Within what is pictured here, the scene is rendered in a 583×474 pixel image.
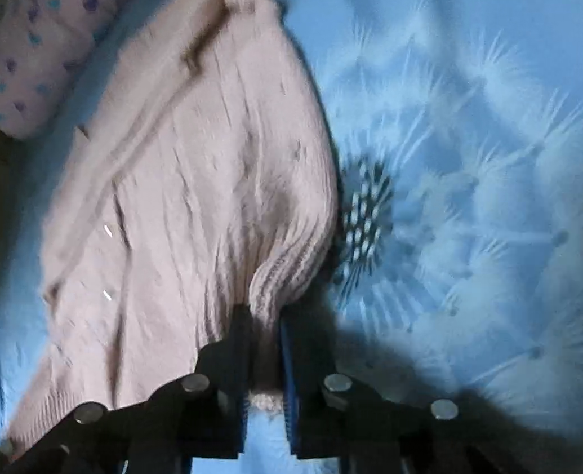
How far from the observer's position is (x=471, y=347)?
0.095 m

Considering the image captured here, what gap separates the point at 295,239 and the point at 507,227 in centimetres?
7.8

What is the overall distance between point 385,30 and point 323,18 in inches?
1.76

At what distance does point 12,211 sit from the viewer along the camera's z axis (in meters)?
1.068

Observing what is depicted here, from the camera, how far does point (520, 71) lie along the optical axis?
9.6 centimetres

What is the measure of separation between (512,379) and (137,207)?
0.255m

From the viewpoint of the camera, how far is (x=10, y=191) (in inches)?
46.40

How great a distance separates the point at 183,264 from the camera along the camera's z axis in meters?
0.190

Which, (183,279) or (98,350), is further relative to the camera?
(98,350)

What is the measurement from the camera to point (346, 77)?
0.148 m

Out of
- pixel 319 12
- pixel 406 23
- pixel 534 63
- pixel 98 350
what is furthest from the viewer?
pixel 98 350

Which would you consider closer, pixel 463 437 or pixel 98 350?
pixel 463 437

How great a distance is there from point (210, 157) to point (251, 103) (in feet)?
0.133

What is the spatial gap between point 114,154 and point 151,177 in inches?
3.38

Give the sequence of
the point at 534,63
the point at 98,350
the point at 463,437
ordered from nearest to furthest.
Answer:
the point at 463,437
the point at 534,63
the point at 98,350

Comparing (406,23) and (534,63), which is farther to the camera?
(406,23)

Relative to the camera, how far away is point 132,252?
236 millimetres

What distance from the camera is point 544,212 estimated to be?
87mm

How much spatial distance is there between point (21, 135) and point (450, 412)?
123.4cm

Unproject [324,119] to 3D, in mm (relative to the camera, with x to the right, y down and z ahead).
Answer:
(16, -54, 153)

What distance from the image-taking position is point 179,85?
238 millimetres

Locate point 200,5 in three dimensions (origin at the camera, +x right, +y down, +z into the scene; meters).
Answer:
(-0.071, -0.192, 0.232)

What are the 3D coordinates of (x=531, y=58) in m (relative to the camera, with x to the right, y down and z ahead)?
(0.092, -0.065, 0.093)
